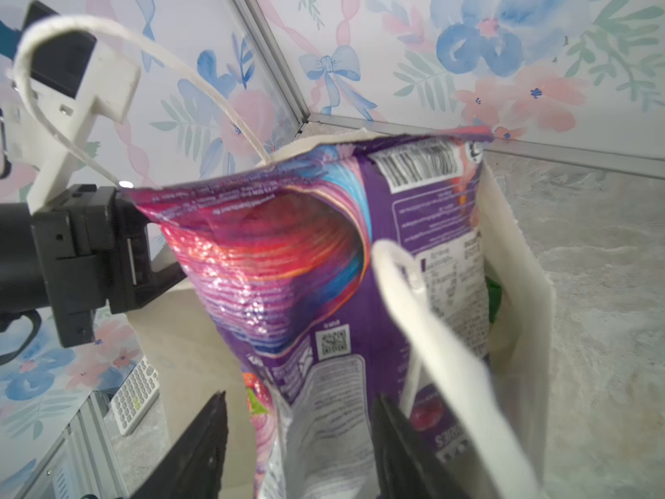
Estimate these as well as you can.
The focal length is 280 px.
Work out how far the point at <589, 271> is from the camera's viewpoint. A rough figure will do.
Answer:
approximately 0.33 meters
Guess how far the point at <75, 156> is from the lens. A rough figure will do.
Answer:
approximately 0.13 meters
Can you see whether the point at <360, 104> or the point at <624, 146> is farther from the camera?
Answer:
the point at <360, 104>
How far off is the point at <624, 146> from the point at <75, 156>? A rough figure will do.
Answer:
approximately 0.56 meters
Determine whether the point at <522, 135> is positioned at a distance of less than 0.6 meters from the camera.
Answer:
yes
